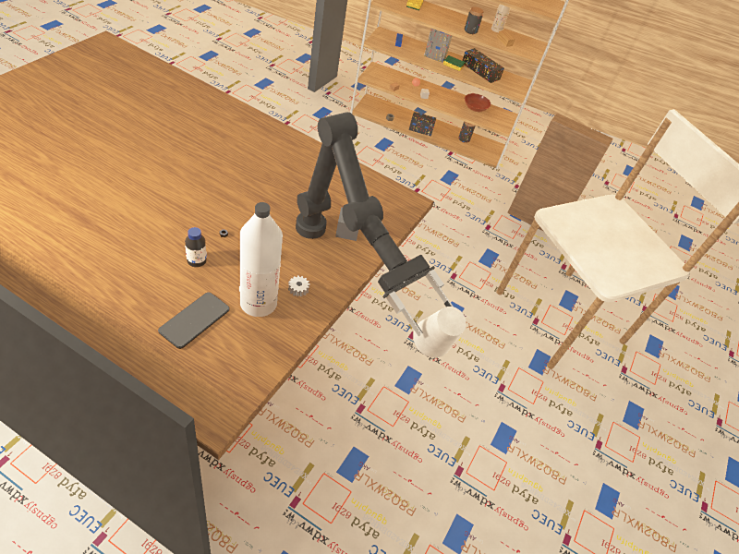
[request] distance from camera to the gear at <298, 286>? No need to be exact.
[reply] 5 feet.
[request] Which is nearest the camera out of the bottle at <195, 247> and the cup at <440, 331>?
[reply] The cup.
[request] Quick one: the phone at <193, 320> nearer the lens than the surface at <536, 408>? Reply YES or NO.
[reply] YES.
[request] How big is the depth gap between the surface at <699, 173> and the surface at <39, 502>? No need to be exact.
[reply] 1 foot.
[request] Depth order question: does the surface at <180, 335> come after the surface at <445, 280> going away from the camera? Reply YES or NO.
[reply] NO.
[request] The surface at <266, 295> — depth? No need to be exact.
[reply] 4 feet.
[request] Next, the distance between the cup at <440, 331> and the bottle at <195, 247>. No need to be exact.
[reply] 2 feet.
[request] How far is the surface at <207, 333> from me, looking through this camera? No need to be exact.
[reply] 4 feet.
